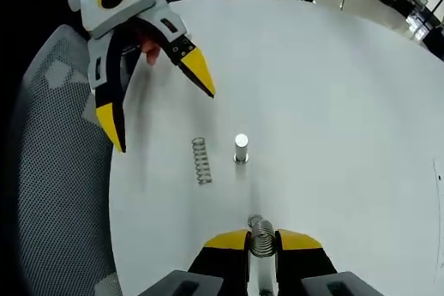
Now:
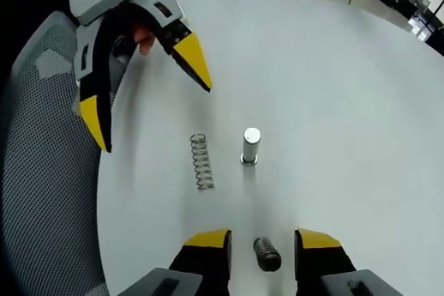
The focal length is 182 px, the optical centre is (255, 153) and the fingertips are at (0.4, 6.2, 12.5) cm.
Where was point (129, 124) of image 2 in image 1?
[140, 128]
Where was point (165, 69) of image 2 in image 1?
[171, 77]
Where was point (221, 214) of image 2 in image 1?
[218, 206]
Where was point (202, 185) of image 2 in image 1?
[202, 180]
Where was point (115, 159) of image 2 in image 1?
[127, 159]
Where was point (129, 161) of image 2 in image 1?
[139, 162]
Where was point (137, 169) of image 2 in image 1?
[147, 168]
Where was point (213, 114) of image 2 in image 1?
[212, 118]
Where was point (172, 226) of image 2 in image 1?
[177, 217]
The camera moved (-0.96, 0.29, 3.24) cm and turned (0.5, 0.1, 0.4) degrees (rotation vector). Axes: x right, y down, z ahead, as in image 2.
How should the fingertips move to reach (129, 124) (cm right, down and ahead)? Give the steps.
Match in image 1: (140, 128)
Lens distortion: too large to triangulate
Depth ≈ 17.9 cm
Right of the camera ≈ -15.1 cm
Down from the camera ≈ -3.5 cm
From the fingertips = (right, down, depth) - fingertips = (-15.1, -3.5, 17.9) - (0.4, 6.2, 12.5) = (-15.5, -9.7, 5.4) cm
Between the fingers? no
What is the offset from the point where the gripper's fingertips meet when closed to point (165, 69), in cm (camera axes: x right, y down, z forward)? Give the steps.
Match in image 1: (171, 77)
Lens distortion: too large to triangulate
Depth ≈ 20.8 cm
Right of the camera ≈ -12.3 cm
Down from the camera ≈ -11.4 cm
From the fingertips = (right, down, depth) - fingertips = (-12.3, -11.4, 20.8) - (0.4, 6.2, 12.5) = (-12.7, -17.6, 8.3) cm
Between the fingers? no
